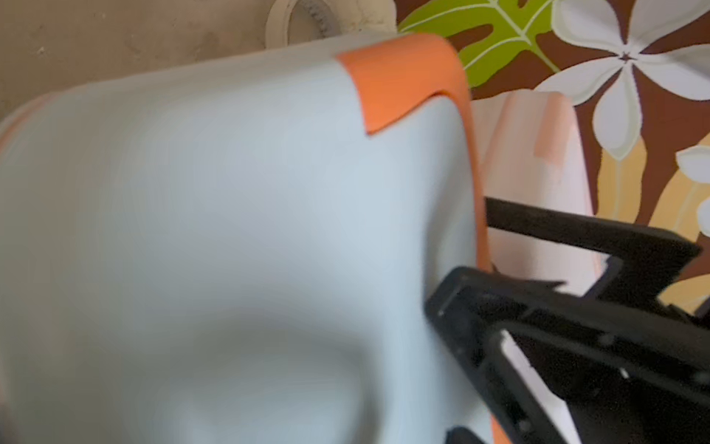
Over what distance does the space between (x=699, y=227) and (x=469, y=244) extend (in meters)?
0.44

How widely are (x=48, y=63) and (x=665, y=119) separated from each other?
0.50 m

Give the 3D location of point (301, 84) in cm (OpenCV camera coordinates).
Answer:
(-1.1, -2.5, 9.7)

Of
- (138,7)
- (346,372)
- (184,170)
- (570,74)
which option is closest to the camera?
(184,170)

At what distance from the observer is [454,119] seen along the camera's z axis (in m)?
0.15

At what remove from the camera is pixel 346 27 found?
42.6 centimetres

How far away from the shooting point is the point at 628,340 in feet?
0.41

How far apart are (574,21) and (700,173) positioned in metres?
0.16

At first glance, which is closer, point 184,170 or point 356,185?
point 184,170

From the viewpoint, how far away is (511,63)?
0.55m

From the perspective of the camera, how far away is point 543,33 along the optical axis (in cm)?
53.1

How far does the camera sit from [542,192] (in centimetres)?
26.9

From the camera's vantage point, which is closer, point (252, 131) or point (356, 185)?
point (252, 131)

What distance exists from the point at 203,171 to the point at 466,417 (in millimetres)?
104

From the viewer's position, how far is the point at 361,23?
44.9cm

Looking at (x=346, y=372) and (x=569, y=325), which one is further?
(x=569, y=325)

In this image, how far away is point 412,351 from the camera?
0.422 feet

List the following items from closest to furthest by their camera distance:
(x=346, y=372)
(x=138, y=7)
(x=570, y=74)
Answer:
(x=346, y=372) → (x=138, y=7) → (x=570, y=74)

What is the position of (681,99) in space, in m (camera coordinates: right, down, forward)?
(0.259, -0.100, 0.501)

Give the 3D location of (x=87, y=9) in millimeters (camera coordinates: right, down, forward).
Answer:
(-125, -94, 204)

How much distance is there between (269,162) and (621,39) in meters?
0.50

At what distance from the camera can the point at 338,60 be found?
109 mm

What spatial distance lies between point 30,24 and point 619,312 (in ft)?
0.72
